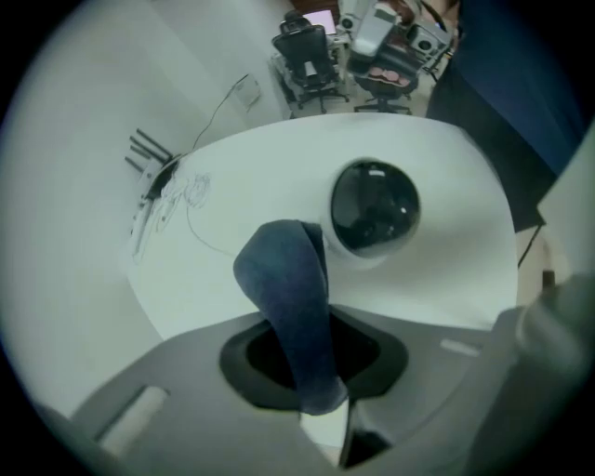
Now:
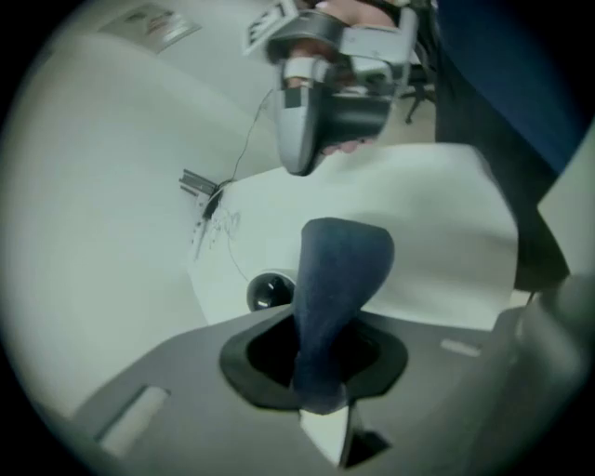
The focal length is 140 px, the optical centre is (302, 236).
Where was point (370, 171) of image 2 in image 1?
[387, 126]
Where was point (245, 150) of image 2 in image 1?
[208, 126]
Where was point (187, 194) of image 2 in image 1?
[131, 169]
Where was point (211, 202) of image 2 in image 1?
[162, 173]
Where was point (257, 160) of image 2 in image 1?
[219, 140]
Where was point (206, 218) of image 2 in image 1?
[153, 197]
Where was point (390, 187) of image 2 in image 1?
[409, 138]
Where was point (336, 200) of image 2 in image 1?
[359, 144]
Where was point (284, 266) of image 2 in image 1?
[303, 216]
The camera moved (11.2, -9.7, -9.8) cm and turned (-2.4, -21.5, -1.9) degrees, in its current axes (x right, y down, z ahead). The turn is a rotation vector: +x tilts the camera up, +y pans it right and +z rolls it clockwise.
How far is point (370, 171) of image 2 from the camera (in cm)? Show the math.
Same point in image 1: (387, 126)
Lens distortion: too large to triangulate
Depth by eye ≈ 21.7 cm
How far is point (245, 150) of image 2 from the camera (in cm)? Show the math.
Same point in image 1: (208, 126)
Lens distortion: too large to triangulate
Depth by eye ≈ 82.5 cm
